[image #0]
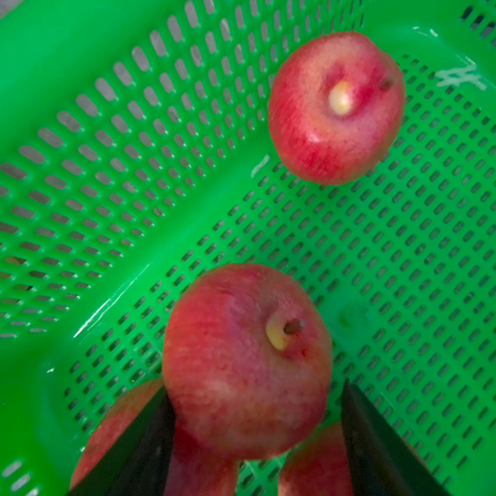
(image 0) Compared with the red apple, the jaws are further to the left in the image.
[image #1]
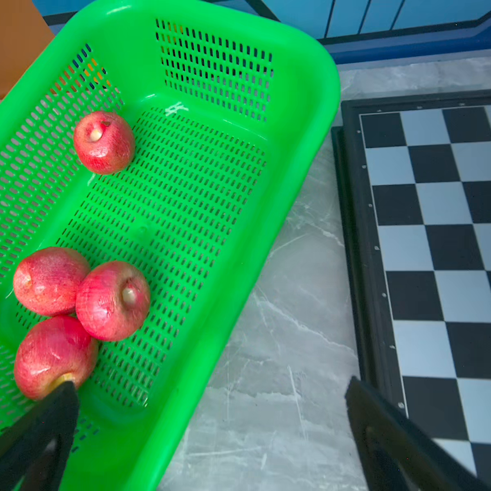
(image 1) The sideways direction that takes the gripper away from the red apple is right.
